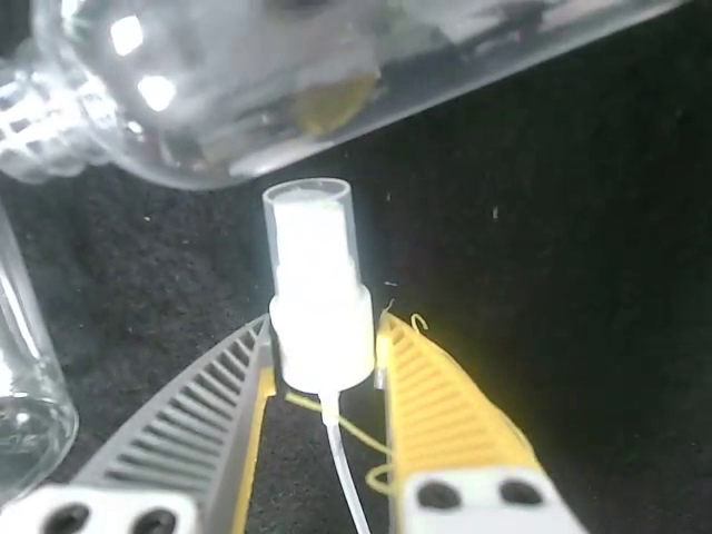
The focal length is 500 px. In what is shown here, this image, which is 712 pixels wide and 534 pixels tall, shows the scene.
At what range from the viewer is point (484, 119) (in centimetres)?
11.0

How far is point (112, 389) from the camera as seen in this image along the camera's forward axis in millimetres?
137

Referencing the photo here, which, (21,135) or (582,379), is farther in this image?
(582,379)

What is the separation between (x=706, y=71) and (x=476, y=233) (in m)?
0.058

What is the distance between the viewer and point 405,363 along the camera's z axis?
107 millimetres

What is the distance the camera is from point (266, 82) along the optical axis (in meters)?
0.079

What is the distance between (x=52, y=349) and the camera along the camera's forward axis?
0.122 m

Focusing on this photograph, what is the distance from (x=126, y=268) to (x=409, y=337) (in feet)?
0.228

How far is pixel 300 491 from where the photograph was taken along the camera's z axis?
0.153m

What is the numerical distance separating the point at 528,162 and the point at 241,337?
7.5cm

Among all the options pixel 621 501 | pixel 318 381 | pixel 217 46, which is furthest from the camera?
pixel 621 501

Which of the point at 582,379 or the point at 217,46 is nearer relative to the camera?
the point at 217,46

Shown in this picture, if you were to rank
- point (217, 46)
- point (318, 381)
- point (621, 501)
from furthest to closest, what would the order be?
point (621, 501), point (318, 381), point (217, 46)

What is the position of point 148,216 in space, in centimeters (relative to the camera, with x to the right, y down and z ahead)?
(-4.5, -1.0, 11.7)

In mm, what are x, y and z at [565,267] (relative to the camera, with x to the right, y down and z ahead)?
(54, 2, 124)

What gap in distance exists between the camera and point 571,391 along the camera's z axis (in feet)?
0.459

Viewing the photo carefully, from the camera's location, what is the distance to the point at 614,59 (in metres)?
0.105

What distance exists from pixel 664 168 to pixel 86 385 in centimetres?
15.3

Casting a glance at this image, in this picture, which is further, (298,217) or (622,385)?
(622,385)

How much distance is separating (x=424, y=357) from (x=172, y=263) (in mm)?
63

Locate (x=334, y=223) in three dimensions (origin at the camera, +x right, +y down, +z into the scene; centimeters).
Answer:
(-0.2, -0.7, 10.1)

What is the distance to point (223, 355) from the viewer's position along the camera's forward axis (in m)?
0.108

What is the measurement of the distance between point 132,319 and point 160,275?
0.050 feet
